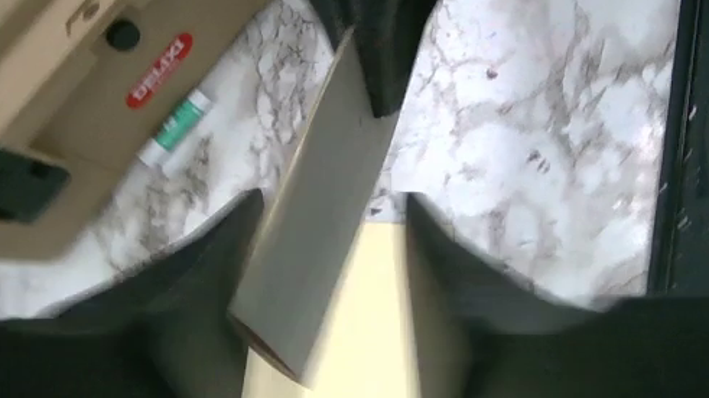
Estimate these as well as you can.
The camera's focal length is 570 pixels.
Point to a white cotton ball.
No white cotton ball in view
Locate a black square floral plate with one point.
Not in the image
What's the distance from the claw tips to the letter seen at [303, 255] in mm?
19
